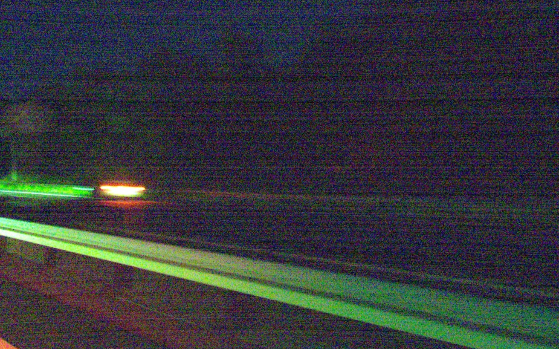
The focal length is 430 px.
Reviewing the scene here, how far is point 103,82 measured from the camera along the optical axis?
50782mm

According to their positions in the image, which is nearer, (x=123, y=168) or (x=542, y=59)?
(x=542, y=59)

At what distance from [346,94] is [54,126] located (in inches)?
1644

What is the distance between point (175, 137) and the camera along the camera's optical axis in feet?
130

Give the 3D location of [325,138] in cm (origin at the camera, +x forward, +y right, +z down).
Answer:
(3003, 319, -243)

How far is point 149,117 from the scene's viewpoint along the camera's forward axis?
4096 cm

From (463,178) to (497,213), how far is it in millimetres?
5250

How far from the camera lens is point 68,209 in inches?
384

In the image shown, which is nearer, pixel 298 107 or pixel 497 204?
pixel 497 204

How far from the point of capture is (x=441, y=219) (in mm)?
18480

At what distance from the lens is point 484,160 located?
24580 millimetres

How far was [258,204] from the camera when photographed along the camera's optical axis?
2764 centimetres

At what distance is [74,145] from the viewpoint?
52.2 metres

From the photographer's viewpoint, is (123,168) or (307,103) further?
(123,168)

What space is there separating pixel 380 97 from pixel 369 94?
1.38m

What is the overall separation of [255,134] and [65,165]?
3080 centimetres

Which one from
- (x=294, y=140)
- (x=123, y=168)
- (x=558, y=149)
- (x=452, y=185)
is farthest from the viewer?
(x=123, y=168)

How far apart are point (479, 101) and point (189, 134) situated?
23.8 meters

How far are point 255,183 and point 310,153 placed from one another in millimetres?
6155

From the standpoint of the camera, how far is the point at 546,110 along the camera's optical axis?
21652 millimetres

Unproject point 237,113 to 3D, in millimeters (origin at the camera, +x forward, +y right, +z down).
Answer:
(34878, -3487, -4848)

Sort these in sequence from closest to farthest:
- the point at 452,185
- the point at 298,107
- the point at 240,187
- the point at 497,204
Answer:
1. the point at 497,204
2. the point at 452,185
3. the point at 298,107
4. the point at 240,187

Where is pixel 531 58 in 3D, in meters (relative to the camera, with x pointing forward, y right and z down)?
(22.45, 12.60, -5.68)
